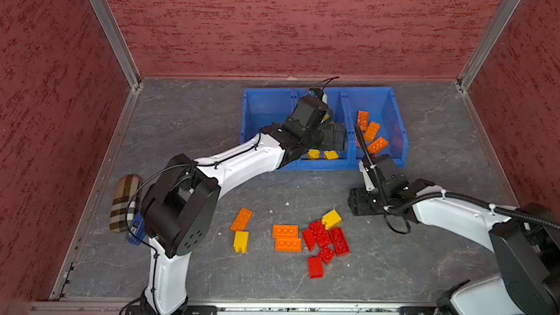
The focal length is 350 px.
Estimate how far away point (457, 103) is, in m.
1.190
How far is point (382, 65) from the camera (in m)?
1.221
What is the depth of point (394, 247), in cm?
87.3
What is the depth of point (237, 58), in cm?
119.5
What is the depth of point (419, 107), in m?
1.170
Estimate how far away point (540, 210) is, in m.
0.480
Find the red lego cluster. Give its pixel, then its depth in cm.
(332, 242), 86.3 cm
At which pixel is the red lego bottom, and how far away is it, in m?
(316, 268), 0.825 m
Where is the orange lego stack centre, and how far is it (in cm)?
(286, 237), 87.9 cm
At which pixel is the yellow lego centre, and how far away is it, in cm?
(331, 220), 89.1 cm
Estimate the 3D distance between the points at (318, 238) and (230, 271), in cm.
22.9
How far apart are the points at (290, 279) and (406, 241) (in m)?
0.311
